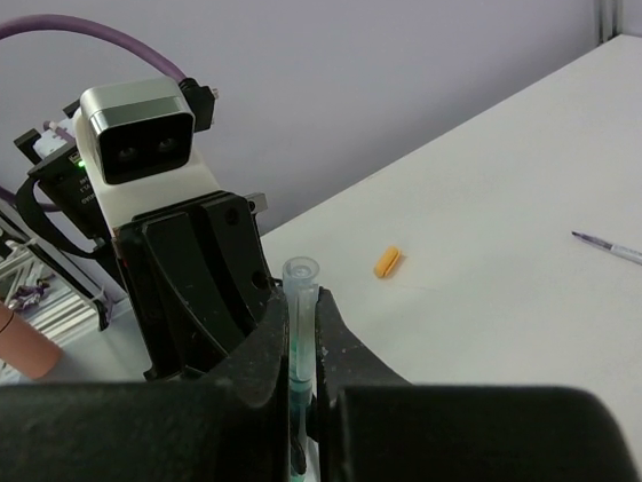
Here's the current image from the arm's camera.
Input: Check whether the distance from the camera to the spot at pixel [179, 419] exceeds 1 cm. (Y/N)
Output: Y
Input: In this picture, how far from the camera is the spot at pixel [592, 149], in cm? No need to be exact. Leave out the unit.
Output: 59
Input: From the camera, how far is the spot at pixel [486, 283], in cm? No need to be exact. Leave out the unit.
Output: 51
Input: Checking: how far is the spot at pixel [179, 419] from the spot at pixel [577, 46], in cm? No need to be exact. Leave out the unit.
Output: 98
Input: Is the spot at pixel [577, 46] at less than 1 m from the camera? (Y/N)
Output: Y
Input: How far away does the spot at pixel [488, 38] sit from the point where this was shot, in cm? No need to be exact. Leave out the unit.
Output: 75
